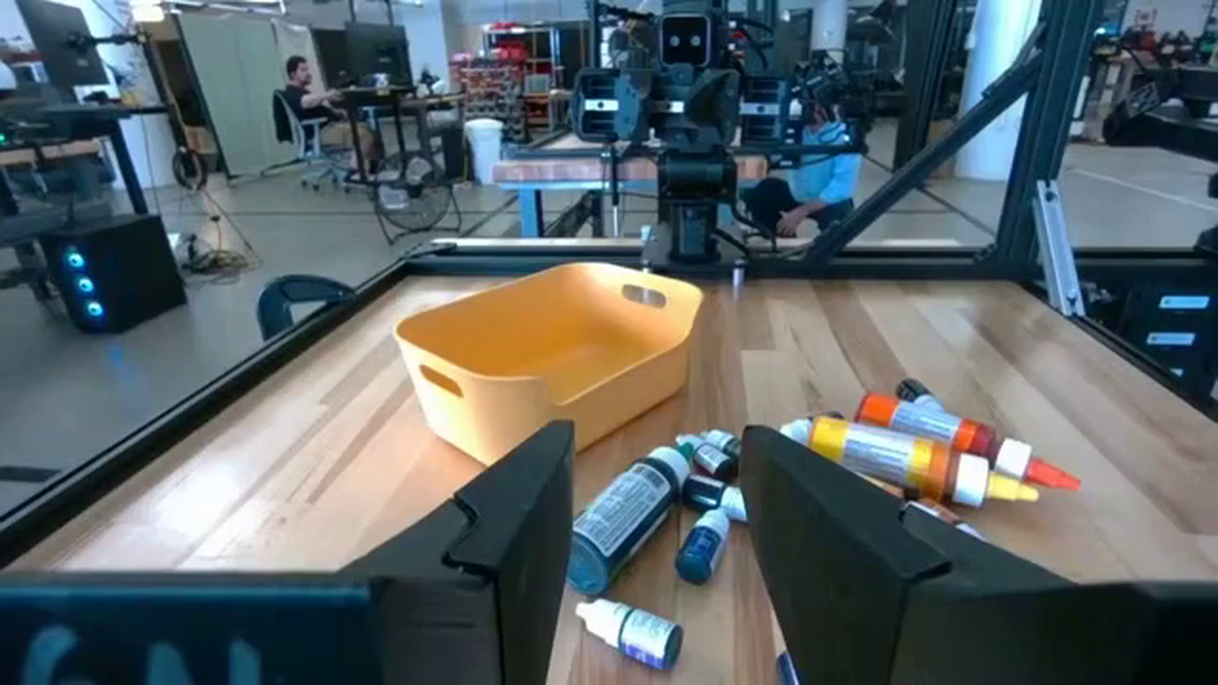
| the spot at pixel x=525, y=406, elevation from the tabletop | 2.4 in |
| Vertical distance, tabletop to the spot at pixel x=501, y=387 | 2.9 in |
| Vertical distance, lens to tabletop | 9.5 in |
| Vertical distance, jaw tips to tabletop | 7.0 in |
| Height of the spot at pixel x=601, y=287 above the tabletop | 2.2 in |
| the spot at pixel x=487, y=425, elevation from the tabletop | 1.6 in |
